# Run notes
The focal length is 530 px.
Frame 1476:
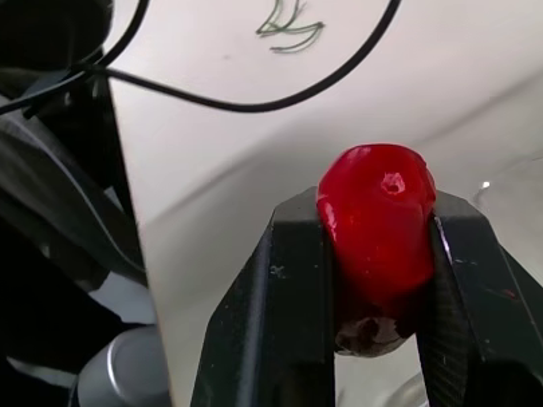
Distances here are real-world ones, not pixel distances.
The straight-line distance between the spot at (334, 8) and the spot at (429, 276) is 35 cm.
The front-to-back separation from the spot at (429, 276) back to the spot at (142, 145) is 33 cm.
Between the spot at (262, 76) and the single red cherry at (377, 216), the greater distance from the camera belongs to the spot at (262, 76).
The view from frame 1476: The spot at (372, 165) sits 8 cm from the camera.
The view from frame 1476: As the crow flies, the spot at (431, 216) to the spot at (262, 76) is 32 cm.
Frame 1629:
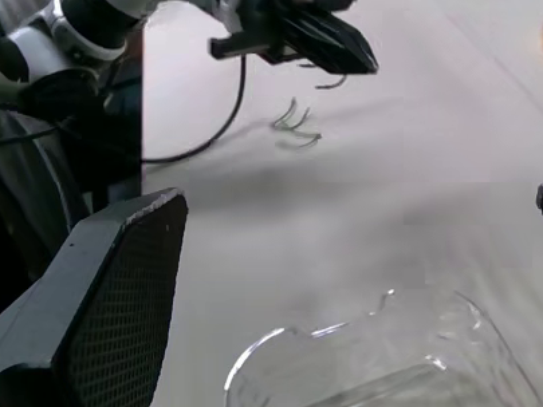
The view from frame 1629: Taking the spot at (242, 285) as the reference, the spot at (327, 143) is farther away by 9 cm.
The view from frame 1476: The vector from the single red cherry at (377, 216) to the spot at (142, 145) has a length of 35 cm.
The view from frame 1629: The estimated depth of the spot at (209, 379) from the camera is 37 cm.
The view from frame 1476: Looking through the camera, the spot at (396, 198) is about 7 cm away.
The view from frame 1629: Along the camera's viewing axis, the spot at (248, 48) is 36 cm out.
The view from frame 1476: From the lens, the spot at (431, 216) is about 7 cm away.
